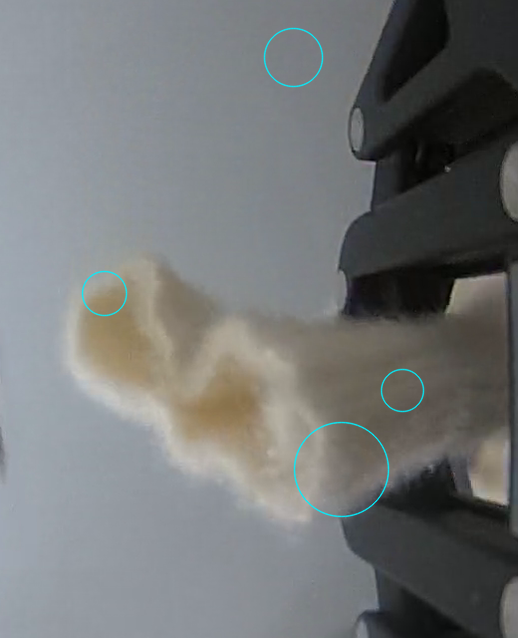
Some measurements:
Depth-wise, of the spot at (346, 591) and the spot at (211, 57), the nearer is the spot at (211, 57).
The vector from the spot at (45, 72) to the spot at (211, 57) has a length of thirty-six centimetres.
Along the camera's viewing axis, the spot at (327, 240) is one hundred seventy-one centimetres out.
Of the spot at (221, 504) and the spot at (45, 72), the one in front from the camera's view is the spot at (45, 72).
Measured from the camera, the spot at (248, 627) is one hundred eighty-eight centimetres away.
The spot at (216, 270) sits one hundred sixty-six centimetres from the camera.
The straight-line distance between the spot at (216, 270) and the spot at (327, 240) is twenty-seven centimetres.
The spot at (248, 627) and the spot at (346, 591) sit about twenty-nine centimetres from each other.
